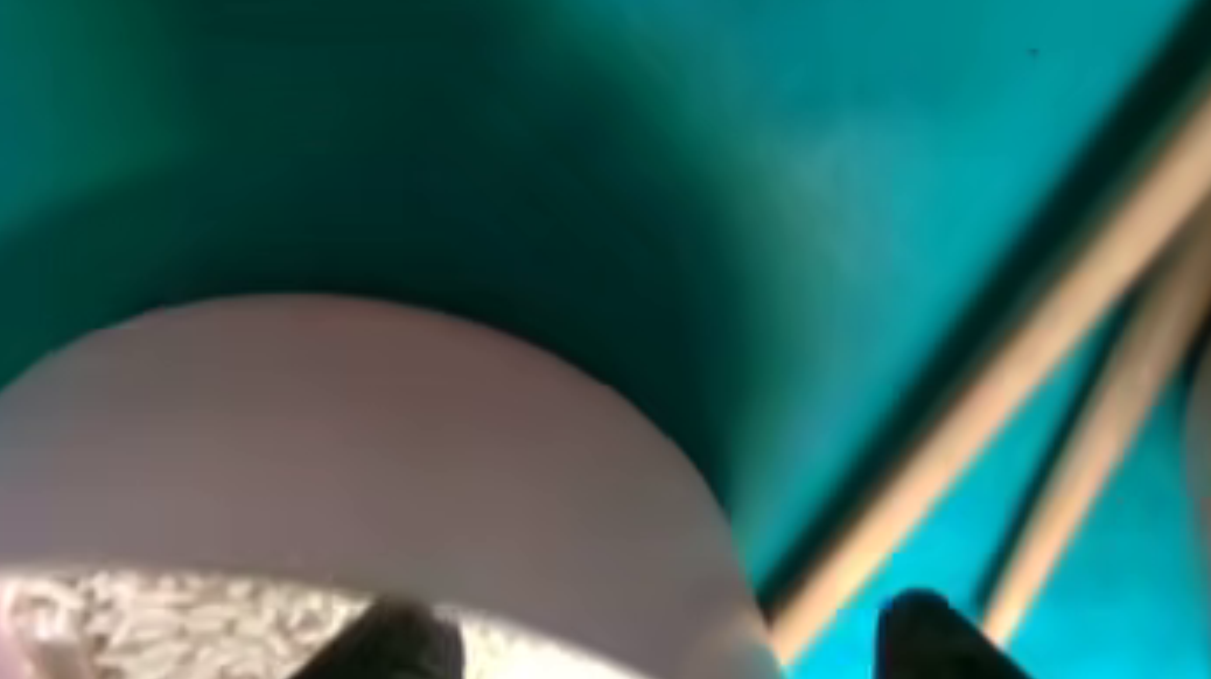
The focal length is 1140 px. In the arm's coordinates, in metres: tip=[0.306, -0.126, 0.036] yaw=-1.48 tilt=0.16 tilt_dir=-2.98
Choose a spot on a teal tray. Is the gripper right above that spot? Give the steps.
Teal tray: at (694, 131)
Spot straight below the gripper: (660, 601)
Error right in the picture ~ 0.003 m
Error up in the picture ~ 0.026 m
Picture right, in the arm's axes = (cos(yaw), sin(yaw)) = (cos(-1.48), sin(-1.48)) = (0.091, -0.996)
Picture up, in the arm's axes = (-sin(yaw), cos(yaw)) = (0.996, 0.091)
Move = error right * picture right + error up * picture up = 0.003 * (0.091, -0.996) + 0.026 * (0.996, 0.091) = (0.026, -0.001) m
Target = tip + move = (0.306, -0.126) + (0.026, -0.001) = (0.332, -0.127) m
Length of the move = sqrt(0.026**2 + (-0.001)**2) = 0.026 m
Lined up (within 0.02 m)? 0.026 >= 0.02, so no
